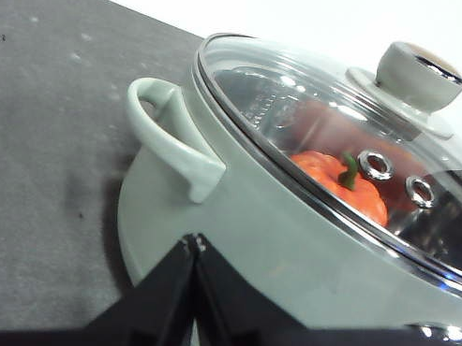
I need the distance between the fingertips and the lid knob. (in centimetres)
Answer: 17.0
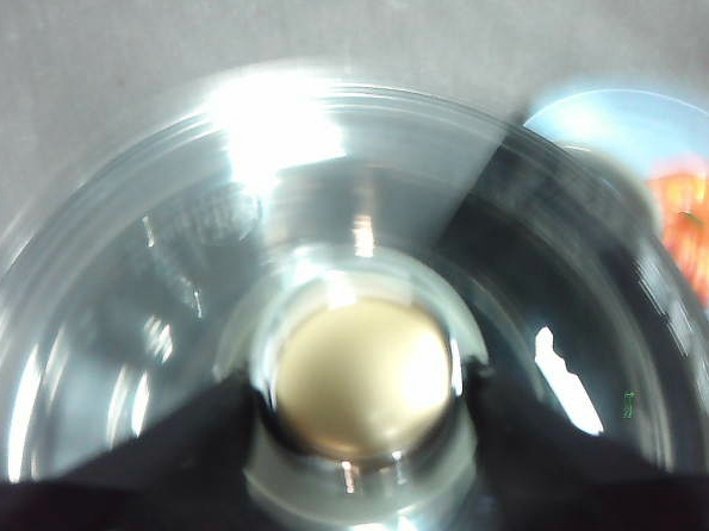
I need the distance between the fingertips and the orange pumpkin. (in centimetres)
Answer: 25.9
